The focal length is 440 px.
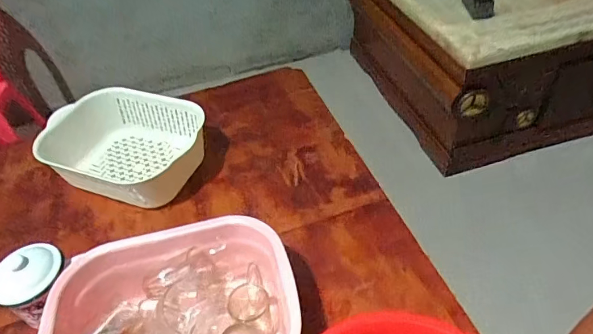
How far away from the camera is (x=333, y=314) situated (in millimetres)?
612

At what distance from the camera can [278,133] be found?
2.900 feet

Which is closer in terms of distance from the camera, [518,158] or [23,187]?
[23,187]

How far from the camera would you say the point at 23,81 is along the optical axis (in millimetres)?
1708

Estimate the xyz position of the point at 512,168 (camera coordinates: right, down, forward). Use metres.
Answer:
(0.741, 0.007, 1.504)

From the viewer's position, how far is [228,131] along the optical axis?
89.9cm

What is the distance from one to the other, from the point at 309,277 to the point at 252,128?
1.181ft

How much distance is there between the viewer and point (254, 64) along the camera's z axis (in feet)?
6.176

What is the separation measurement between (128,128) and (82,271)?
0.397 m

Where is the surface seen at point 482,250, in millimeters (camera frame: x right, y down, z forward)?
(693, 312, 1628)

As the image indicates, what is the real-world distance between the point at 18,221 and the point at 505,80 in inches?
47.75

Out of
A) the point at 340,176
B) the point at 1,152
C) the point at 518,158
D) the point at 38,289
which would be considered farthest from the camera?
the point at 518,158

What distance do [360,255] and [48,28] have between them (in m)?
1.508

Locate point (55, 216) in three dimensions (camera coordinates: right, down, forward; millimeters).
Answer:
(-438, 90, 796)

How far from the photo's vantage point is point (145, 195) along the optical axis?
0.750m

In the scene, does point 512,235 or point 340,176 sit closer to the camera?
point 340,176

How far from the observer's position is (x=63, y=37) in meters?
1.641

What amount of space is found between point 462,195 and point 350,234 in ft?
3.281

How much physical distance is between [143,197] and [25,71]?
4.200ft

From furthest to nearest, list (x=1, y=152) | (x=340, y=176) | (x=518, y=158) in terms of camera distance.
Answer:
(x=518, y=158) → (x=1, y=152) → (x=340, y=176)

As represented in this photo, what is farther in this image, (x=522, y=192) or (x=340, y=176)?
(x=522, y=192)

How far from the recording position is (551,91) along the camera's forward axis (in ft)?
4.292

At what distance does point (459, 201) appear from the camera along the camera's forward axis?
159.6cm
